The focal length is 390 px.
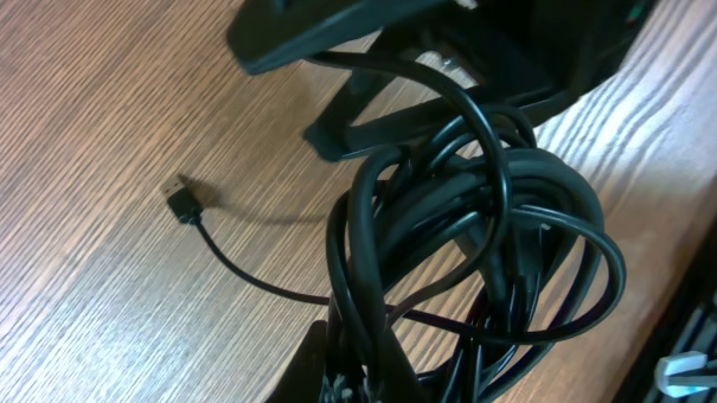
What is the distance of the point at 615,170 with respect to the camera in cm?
28.6

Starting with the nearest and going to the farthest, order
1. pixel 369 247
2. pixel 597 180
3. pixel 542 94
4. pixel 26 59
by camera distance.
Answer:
pixel 369 247
pixel 542 94
pixel 26 59
pixel 597 180

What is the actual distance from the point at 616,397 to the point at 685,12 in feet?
0.981

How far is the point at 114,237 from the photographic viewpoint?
0.212 metres

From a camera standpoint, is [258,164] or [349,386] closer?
[349,386]

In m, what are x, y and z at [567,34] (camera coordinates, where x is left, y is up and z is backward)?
(-0.056, 0.045, -0.104)

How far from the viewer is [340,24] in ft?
0.260

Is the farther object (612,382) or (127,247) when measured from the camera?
(612,382)

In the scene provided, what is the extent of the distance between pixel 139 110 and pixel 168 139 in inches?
0.88

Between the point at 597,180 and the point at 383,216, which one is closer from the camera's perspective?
the point at 383,216

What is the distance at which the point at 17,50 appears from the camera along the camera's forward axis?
0.662ft

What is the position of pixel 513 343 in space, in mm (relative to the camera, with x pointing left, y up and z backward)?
(-47, -43, -116)

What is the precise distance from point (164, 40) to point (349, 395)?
22.0 cm

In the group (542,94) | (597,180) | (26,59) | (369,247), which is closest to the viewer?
(369,247)

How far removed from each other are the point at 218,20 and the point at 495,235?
20.6 cm

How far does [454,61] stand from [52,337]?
0.247m

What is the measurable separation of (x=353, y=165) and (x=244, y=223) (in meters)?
0.075

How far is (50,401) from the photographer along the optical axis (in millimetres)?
205

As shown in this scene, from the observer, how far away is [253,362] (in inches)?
9.00

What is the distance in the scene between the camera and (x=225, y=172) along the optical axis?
0.225m

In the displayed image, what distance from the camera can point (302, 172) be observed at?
0.771ft

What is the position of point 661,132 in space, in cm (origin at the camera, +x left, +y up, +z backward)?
(-23.3, 5.3, -29.6)

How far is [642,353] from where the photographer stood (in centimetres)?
29.0
